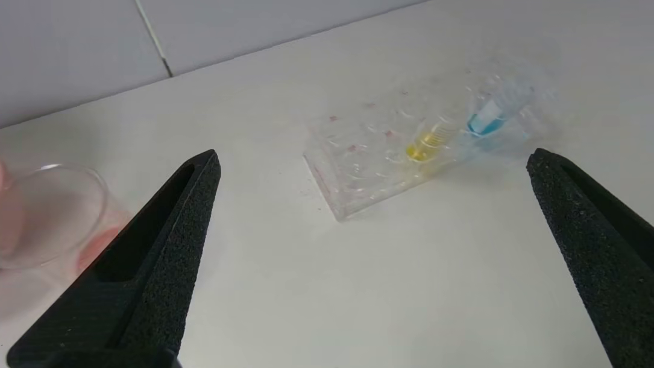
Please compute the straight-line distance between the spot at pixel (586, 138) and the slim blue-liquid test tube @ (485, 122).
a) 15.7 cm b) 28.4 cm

a)

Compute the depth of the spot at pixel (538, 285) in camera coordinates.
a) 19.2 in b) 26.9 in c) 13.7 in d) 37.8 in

c)

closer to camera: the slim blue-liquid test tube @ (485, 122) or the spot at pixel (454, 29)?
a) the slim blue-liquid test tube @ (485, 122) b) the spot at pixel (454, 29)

a)

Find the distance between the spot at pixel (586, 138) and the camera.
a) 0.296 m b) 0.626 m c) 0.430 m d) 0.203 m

c)

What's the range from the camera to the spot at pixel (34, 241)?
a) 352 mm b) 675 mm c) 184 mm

a)

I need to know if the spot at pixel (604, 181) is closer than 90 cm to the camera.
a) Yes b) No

a)

